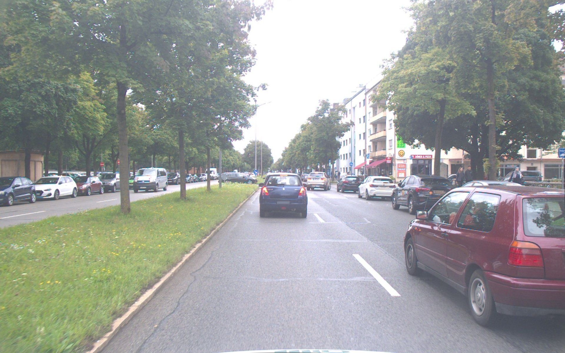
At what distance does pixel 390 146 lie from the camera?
68.8 metres

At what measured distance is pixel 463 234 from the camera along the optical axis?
18.6ft

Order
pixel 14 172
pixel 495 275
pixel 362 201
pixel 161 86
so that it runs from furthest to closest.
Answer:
pixel 14 172
pixel 362 201
pixel 161 86
pixel 495 275

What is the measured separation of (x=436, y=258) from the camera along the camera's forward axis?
6.41 metres

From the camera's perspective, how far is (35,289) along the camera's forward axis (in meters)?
5.09

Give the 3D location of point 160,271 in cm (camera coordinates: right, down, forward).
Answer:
(-173, 127, 647)

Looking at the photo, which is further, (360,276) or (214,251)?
(214,251)

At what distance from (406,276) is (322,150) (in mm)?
66643

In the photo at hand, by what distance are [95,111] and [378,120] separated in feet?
143

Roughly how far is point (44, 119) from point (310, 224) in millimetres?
24259

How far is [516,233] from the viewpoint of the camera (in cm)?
498

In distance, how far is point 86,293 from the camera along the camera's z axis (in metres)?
4.98

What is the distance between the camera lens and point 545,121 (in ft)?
105

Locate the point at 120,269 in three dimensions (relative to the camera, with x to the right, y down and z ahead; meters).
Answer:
(-2.10, 1.16, 5.99)

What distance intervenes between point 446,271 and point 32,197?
26.4 m

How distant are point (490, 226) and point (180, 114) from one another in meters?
15.1

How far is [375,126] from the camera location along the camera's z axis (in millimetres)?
79318

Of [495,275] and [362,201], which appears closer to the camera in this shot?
[495,275]

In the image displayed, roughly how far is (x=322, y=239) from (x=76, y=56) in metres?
7.42

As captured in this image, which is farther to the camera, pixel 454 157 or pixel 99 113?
pixel 454 157

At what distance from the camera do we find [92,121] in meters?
37.6

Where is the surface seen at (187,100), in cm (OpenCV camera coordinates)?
(-369, -258, 1752)

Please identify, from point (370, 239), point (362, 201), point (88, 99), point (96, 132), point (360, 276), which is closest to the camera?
point (360, 276)
